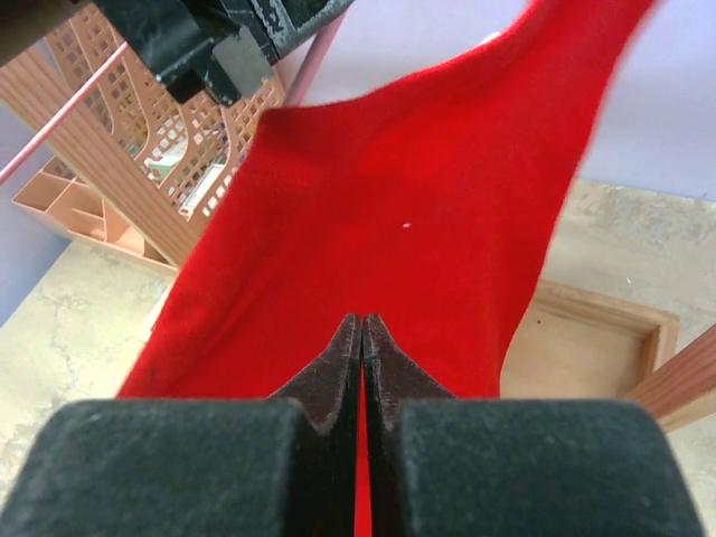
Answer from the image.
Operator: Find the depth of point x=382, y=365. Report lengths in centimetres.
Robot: Somewhere near 9.6 cm.
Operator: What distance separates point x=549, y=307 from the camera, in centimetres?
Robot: Point x=549, y=307 sits about 49.8 cm away.
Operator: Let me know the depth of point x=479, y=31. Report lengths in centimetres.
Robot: The depth is 49.4 cm.
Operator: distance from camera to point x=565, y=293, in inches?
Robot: Point x=565, y=293 sits about 18.5 in away.
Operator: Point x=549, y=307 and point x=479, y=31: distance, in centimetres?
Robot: Best guess: 32.3 cm.
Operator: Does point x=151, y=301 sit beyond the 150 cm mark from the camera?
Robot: No
